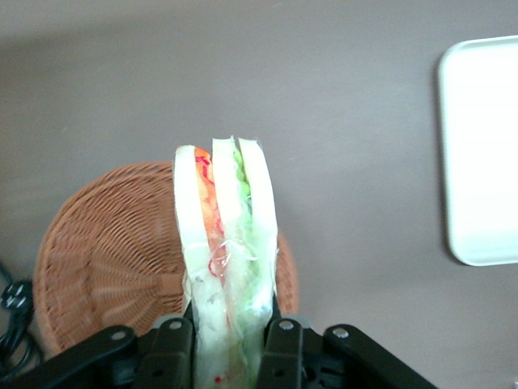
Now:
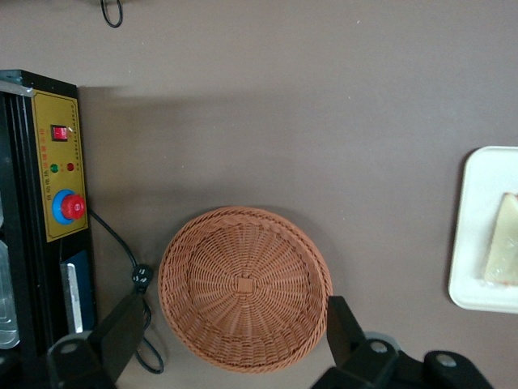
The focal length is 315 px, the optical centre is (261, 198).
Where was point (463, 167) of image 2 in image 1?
[437, 76]
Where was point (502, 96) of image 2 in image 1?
out of view
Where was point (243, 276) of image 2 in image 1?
[165, 271]
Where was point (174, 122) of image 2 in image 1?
[45, 69]
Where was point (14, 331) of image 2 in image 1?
out of view
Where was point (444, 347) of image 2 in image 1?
[459, 327]
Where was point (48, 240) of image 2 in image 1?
out of view
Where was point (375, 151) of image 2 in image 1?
[322, 71]
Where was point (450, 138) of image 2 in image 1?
[414, 41]
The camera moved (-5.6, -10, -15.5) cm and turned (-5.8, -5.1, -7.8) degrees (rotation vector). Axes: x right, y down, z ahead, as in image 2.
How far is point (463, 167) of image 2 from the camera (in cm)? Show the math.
Same point in image 1: (437, 76)
Lens distortion: small
Corrected for the turn = (437, 76) rotated by (5.8, 5.1, 7.8) degrees = (504, 59)
Disparity in y = 59 − 167 = -108 px
Pixels from centre = 59 − 198 = -139 px
Depth = (focal length × move down − pixels from centre × move ahead) ÷ disparity = (315 × (-10) − (-139) × (-15.5)) ÷ (-108) = (-3150 − 2154.5) ÷ (-108) = -5304.5 ÷ (-108) = 49.1 cm
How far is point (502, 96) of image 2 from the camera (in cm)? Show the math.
Same point in image 1: out of view, so can't triangulate
Depth ≈ 46.9 cm
